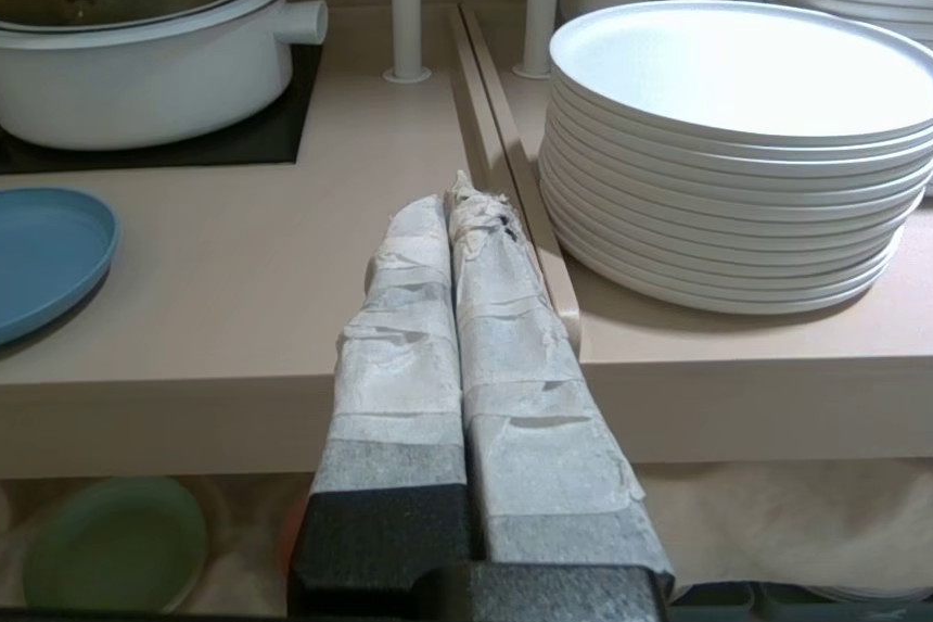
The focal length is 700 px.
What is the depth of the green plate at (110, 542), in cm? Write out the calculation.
Actual span ≈ 19.0 cm
Endpoints: (34, 540), (206, 546)
Apparent span = √((206 - 34)² + (546 - 540)²) = 172 px
Distance = focal length × actual span / apparent span = 700 × 19.0 / 172 = 77.3 cm
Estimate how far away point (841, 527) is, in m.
0.618
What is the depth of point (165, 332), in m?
0.433
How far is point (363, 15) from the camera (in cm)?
91.1
